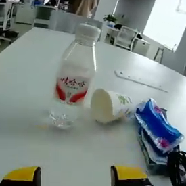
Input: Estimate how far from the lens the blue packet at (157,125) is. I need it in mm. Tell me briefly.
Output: The distance from the camera to the blue packet at (157,125) is 301 millimetres.
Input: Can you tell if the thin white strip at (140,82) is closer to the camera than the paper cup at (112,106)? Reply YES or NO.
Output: NO
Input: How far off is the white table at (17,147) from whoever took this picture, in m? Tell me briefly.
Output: From the viewpoint of this photo, the white table at (17,147) is 0.181 metres away.
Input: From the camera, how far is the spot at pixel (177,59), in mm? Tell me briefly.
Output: In this image, the depth of the spot at pixel (177,59) is roughly 2863 millimetres.
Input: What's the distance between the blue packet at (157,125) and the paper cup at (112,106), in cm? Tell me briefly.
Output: The distance from the blue packet at (157,125) to the paper cup at (112,106) is 13.2 centimetres.
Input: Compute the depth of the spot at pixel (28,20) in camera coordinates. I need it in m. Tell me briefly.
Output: The spot at pixel (28,20) is at a depth of 4.131 metres.
